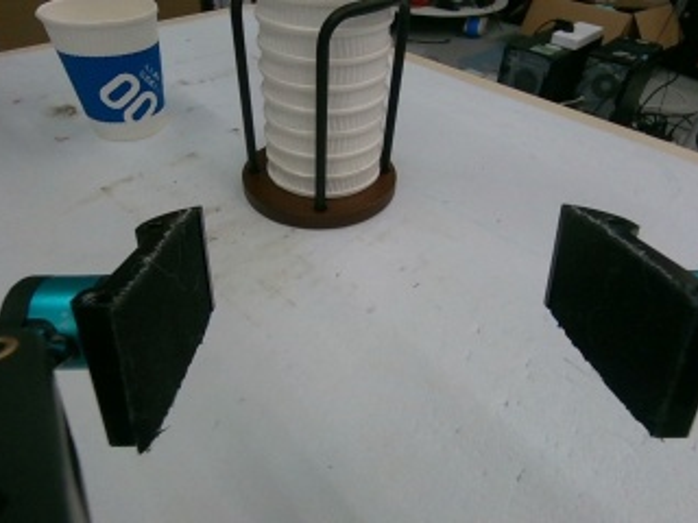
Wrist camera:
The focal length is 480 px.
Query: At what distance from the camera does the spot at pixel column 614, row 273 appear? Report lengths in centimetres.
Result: The spot at pixel column 614, row 273 sits about 8.7 centimetres away.
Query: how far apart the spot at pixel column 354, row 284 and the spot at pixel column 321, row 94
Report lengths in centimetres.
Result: About 10.2 centimetres.
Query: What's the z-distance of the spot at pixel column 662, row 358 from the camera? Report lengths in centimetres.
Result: Looks like 7.5 centimetres.
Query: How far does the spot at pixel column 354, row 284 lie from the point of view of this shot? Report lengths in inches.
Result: The depth is 10.4 inches.
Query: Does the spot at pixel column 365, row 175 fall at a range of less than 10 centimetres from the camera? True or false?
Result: false
